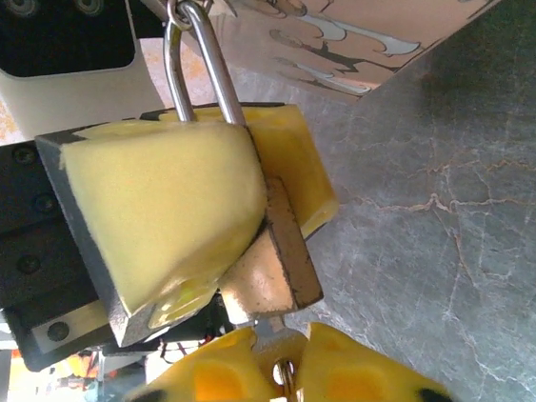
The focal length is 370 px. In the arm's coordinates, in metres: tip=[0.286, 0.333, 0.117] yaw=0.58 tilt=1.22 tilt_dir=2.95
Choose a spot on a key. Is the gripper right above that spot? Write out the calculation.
Key: at (284, 337)
Going straight down, the gripper lands at: (525, 334)
Offset right in the image ≈ 0.009 m (as if seen from straight overhead; perspective puts the point's pixel left of the landing spot)
Offset up in the image ≈ 0.004 m
Image right, in the arm's axes = (cos(yaw), sin(yaw)) = (cos(0.58), sin(0.58)) = (0.836, 0.548)
Image up, in the arm's axes = (-sin(yaw), cos(yaw)) = (-0.548, 0.836)
Move = offset right × image right + offset up × image up = 0.009 × (0.836, 0.548) + 0.004 × (-0.548, 0.836) = (0.005, 0.008) m
New position = tip + move = (0.286, 0.333) + (0.005, 0.008) = (0.291, 0.341) m
Length of the move = √(0.005² + 0.008²) = 0.009 m
Lined up (within 0.02 m)? 0.009 < 0.02, so yes
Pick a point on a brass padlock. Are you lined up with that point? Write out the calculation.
Brass padlock: at (271, 264)
Going straight down, the gripper lands at: (525, 334)
Offset right in the image ≈ 0.023 m (as if seen from straight overhead; perspective puts the point's pixel left of the landing spot)
Offset up in the image ≈ 0.018 m
Image right, in the arm's axes = (cos(yaw), sin(yaw)) = (cos(0.58), sin(0.58)) = (0.836, 0.548)
Image up, in the arm's axes = (-sin(yaw), cos(yaw)) = (-0.548, 0.836)
Move = offset right × image right + offset up × image up = 0.023 × (0.836, 0.548) + 0.018 × (-0.548, 0.836) = (0.009, 0.028) m
New position = tip + move = (0.286, 0.333) + (0.009, 0.028) = (0.295, 0.361) m
Length of the move = √(0.009² + 0.028²) = 0.029 m
Lined up (within 0.02 m)? 0.029 ≥ 0.02, so no
